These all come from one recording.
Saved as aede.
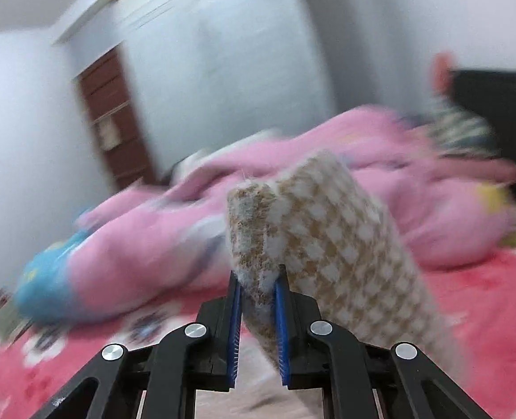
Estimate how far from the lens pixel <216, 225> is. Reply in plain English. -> In this image, the depth of pixel <216, 225> is roughly 677 mm.
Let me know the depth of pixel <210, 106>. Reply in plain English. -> Pixel <210, 106> sits 2081 mm from the camera.
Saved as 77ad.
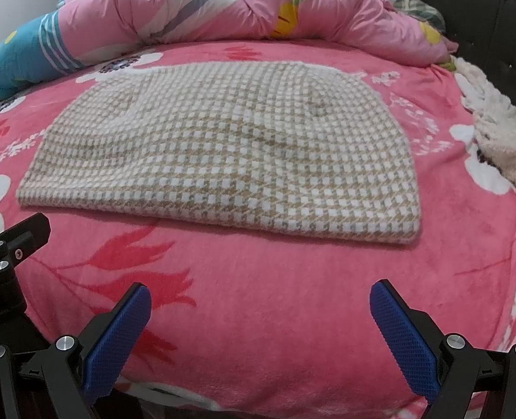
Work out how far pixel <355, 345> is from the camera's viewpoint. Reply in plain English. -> Pixel <355, 345> sits 184 mm from the camera.
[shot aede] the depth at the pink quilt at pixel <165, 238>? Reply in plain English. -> The estimated depth of the pink quilt at pixel <165, 238> from the camera is 679 mm.
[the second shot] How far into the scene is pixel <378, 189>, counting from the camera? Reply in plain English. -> From the lens, pixel <378, 189> is about 261 mm away.
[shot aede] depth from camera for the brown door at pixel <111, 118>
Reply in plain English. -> Seen from the camera, the brown door at pixel <111, 118> lies at a depth of 2383 mm.
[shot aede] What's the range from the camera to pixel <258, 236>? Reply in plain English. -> The camera depth at pixel <258, 236> is 122 mm.
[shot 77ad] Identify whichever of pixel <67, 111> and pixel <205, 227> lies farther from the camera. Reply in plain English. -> Between pixel <67, 111> and pixel <205, 227>, the more distant from the lens is pixel <67, 111>.
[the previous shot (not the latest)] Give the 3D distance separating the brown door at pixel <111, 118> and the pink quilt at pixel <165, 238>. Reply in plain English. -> The segment joining the brown door at pixel <111, 118> and the pink quilt at pixel <165, 238> has a length of 2325 mm.
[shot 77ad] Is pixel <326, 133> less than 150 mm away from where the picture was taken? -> No.
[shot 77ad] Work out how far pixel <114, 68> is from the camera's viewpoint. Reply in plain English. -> The range from the camera to pixel <114, 68> is 641 mm.
